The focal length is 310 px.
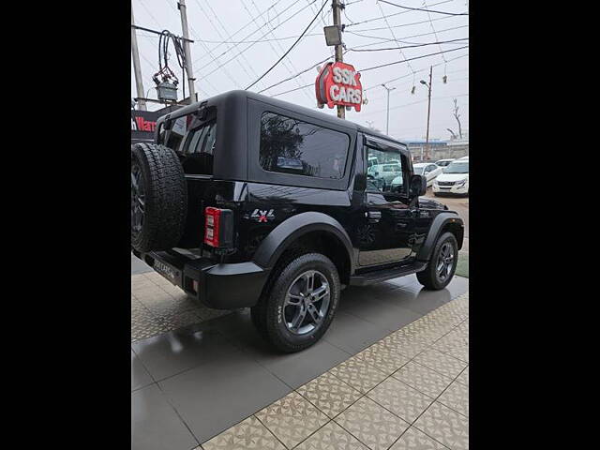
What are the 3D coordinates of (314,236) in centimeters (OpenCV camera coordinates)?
(12, 10, 263)

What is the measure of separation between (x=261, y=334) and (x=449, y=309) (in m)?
2.23

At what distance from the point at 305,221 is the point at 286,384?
113 centimetres

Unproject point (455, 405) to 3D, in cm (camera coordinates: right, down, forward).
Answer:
(98, 113, 197)

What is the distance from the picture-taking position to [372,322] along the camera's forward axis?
10.1 feet

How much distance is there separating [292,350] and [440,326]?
1544 mm

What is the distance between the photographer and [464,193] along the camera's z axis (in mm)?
12281

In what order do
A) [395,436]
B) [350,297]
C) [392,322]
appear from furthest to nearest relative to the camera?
[350,297] → [392,322] → [395,436]

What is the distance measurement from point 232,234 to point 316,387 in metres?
1.16

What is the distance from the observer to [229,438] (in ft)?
5.47

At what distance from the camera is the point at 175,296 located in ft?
11.6

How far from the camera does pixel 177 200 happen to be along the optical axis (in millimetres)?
2127

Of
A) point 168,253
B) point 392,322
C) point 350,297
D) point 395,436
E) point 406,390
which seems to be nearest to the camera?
point 395,436

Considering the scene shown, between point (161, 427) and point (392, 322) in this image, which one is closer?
point (161, 427)

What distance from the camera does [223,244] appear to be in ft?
6.53

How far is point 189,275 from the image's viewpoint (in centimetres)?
211

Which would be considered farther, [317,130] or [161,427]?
[317,130]

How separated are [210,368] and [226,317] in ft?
2.73

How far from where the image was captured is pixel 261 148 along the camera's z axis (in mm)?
2193

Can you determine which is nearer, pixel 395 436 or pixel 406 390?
pixel 395 436

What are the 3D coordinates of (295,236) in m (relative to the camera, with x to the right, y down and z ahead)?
(-0.03, 0.09, 2.29)

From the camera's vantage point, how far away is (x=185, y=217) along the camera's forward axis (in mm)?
2182

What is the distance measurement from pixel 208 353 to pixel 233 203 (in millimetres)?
1258
